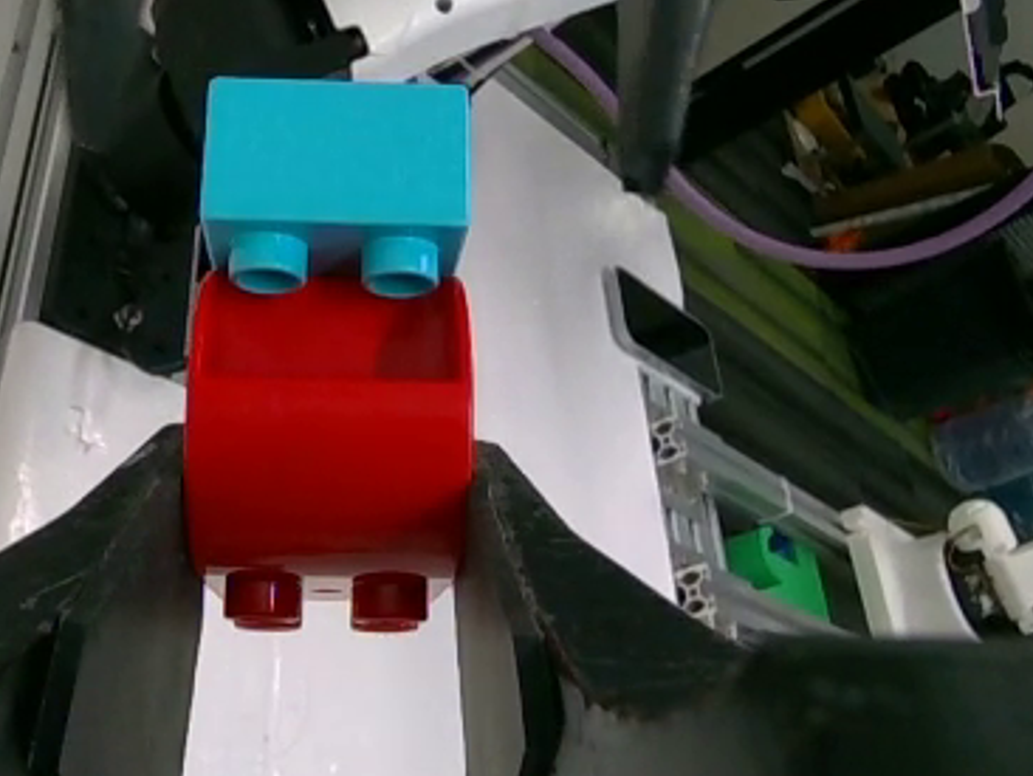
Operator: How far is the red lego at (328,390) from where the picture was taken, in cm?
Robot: I'd estimate 13.3 centimeters.
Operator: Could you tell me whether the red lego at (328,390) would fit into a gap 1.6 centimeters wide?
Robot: no
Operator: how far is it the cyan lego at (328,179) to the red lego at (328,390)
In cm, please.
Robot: I'd say 2.5 centimeters.
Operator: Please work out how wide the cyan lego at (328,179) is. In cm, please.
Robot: Just about 3.2 centimeters.
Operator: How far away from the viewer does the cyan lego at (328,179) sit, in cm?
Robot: It's 13.1 centimeters away.
